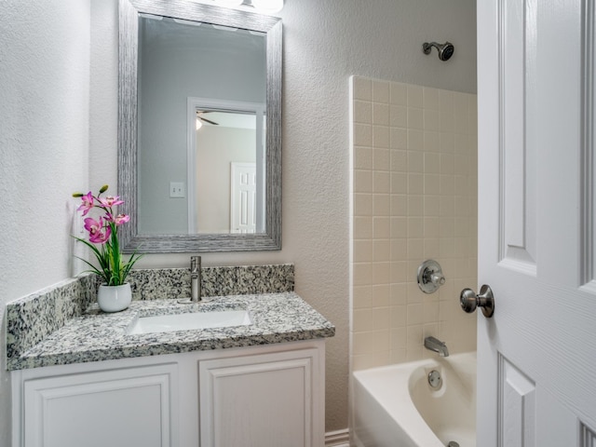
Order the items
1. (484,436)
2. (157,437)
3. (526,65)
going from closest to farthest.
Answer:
1. (526,65)
2. (484,436)
3. (157,437)

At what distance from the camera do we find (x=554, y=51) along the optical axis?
471 millimetres

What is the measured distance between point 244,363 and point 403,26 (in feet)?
5.56

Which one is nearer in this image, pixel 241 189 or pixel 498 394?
pixel 498 394

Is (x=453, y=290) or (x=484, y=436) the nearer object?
(x=484, y=436)

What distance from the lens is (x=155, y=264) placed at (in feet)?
4.32

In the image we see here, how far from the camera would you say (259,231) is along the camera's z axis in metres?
1.43

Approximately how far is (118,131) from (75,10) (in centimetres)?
41

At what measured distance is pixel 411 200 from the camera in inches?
62.7

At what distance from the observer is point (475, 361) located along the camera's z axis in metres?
1.60

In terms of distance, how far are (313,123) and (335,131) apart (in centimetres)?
11

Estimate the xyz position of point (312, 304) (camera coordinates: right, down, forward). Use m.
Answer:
(0.07, 0.37, 1.50)

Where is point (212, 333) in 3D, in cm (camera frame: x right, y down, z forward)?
(-25, 32, 94)

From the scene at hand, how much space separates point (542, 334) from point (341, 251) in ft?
3.43

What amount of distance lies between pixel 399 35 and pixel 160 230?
147 cm

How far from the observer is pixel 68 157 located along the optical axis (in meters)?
1.09

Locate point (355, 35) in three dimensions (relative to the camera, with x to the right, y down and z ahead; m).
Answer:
(0.27, -0.90, 1.55)

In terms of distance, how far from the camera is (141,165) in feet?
4.26

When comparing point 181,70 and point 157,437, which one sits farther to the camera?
point 181,70

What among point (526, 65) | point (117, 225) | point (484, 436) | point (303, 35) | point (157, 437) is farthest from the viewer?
point (303, 35)

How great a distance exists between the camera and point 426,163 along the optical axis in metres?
1.62

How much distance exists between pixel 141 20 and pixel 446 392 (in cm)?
213

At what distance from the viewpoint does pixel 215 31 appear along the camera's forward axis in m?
1.38
